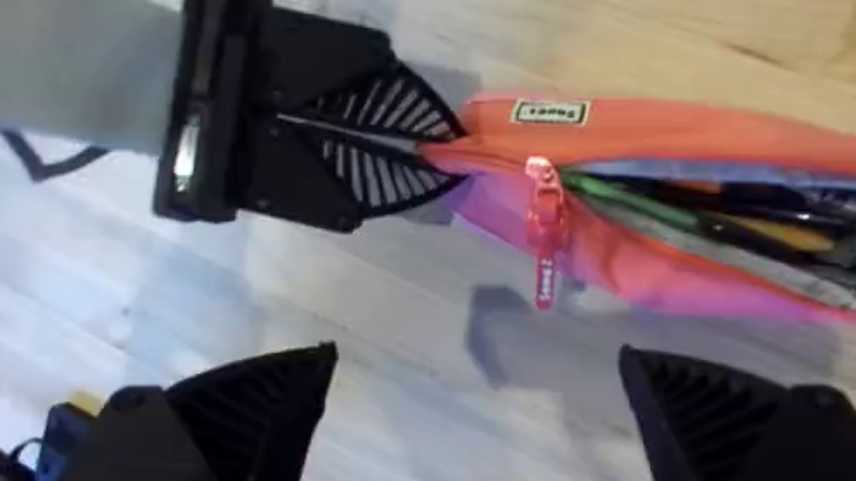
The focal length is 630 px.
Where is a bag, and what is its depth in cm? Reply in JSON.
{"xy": [718, 210], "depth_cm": 29.6}
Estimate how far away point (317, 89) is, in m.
0.259
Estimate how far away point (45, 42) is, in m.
0.227
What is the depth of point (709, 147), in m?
0.265
